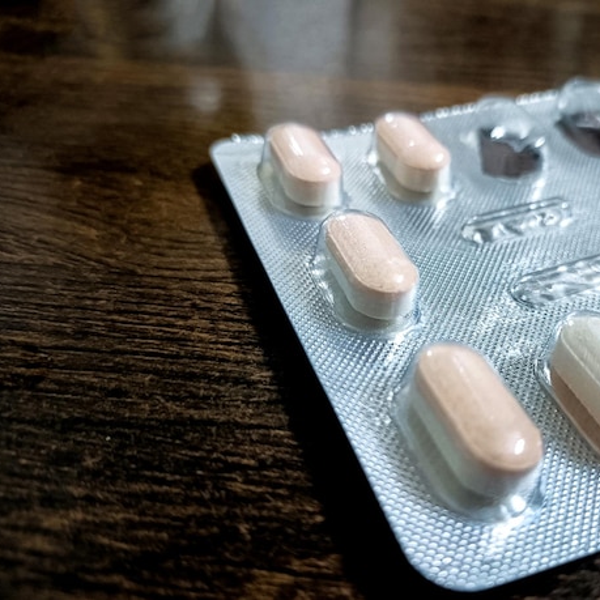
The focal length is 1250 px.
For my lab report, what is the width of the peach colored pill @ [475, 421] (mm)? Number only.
8

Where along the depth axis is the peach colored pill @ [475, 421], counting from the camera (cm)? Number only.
10.8

